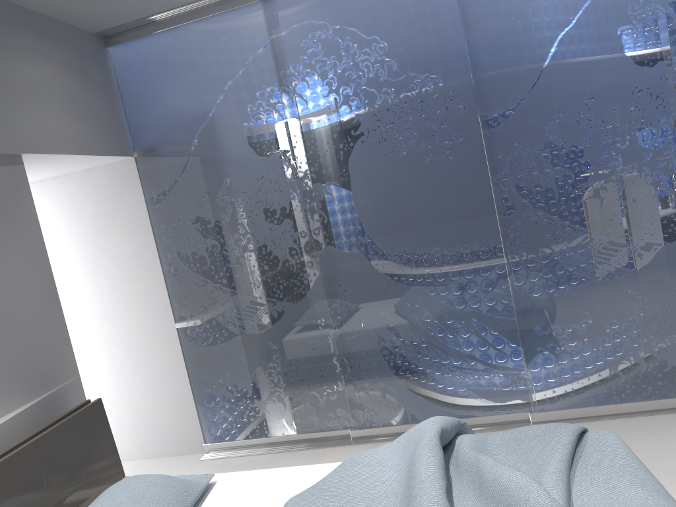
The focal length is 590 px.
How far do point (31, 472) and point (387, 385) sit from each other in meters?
1.94

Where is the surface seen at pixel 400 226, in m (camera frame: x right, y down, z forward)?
(0.36, -0.16, 3.35)

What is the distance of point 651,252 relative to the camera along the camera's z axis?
3.05 m

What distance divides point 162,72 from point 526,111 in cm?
214

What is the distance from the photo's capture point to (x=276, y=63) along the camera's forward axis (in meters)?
3.37

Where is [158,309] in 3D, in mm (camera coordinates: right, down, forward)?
(-1173, 365, 3831)

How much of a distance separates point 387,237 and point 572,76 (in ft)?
4.22

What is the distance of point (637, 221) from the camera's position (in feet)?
9.99

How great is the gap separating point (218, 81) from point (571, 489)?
2811 mm

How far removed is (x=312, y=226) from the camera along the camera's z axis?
11.4ft

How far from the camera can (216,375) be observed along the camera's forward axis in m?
3.78

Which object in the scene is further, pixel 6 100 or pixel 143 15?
pixel 143 15

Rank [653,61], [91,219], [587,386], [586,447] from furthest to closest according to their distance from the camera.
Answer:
[91,219], [587,386], [653,61], [586,447]

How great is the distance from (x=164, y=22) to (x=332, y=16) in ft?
3.40

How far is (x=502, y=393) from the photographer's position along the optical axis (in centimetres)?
336

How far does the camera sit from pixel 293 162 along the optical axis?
3.46 meters

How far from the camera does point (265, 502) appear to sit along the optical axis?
2234 mm

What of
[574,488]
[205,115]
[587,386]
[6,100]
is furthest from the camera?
[205,115]

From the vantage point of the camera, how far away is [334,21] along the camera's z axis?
3.26m

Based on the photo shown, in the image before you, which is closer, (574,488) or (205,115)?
(574,488)

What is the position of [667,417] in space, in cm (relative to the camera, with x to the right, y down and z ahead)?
(174, 87, 309)

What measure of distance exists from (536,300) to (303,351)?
55.5 inches

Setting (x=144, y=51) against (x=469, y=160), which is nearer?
(x=469, y=160)
